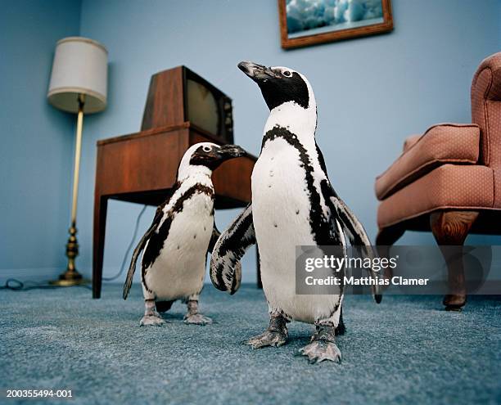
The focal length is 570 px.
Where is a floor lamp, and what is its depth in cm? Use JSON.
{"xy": [79, 101], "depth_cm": 346.5}
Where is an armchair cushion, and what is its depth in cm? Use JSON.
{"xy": [430, 155], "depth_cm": 215.5}
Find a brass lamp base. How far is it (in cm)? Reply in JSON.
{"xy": [72, 240], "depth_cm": 337.9}
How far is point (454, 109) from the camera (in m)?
3.147
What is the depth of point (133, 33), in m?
3.923
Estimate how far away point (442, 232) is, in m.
2.102
